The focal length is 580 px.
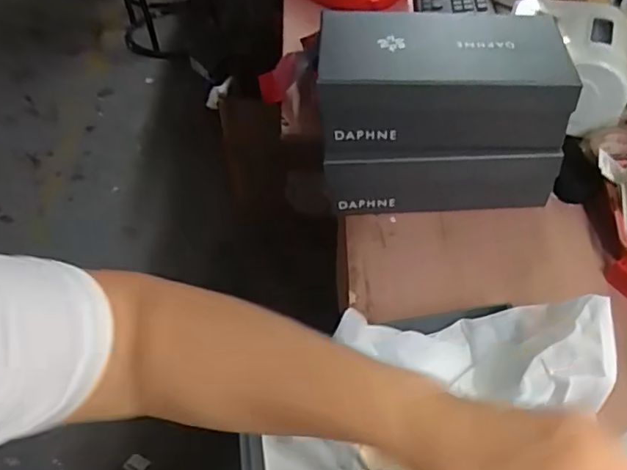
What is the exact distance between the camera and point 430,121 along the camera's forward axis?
2.194 ft

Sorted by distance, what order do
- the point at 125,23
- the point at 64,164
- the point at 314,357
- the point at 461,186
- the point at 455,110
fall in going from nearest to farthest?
the point at 314,357
the point at 455,110
the point at 461,186
the point at 64,164
the point at 125,23

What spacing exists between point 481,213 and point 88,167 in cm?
149.9

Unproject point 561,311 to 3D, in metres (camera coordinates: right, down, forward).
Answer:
(0.255, 0.079, 0.550)

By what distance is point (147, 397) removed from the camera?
0.367 metres

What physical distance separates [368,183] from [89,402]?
0.440 m

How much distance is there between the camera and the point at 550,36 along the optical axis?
2.341ft

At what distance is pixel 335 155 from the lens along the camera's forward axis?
704 millimetres

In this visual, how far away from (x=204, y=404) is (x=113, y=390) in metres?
0.060

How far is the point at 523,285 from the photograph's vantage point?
0.661 meters

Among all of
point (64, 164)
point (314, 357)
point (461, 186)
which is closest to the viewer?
point (314, 357)

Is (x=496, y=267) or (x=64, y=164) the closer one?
(x=496, y=267)

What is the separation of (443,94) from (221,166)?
4.362 feet

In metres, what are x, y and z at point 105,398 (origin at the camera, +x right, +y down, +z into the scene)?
(-0.122, 0.101, 0.376)

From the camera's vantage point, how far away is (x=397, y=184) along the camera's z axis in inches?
28.54

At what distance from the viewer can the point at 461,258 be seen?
0.699 meters

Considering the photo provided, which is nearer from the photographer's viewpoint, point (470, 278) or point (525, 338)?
point (525, 338)

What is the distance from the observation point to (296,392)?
0.316 m

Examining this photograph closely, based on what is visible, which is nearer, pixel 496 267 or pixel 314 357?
pixel 314 357

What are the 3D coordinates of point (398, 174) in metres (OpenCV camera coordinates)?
(0.110, -0.074, 0.714)

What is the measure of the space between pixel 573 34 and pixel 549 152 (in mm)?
228

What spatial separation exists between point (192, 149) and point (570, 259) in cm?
147.4

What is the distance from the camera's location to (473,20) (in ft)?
2.268
